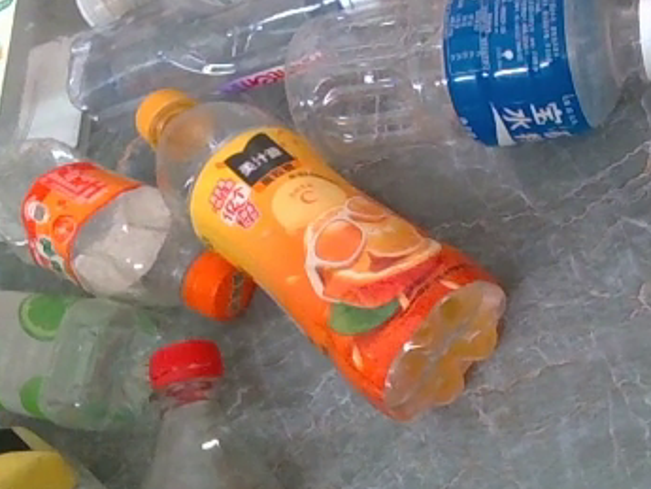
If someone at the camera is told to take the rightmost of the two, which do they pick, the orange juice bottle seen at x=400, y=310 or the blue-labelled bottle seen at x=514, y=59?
the blue-labelled bottle

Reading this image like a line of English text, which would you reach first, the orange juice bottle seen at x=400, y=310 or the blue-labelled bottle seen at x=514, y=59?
the orange juice bottle

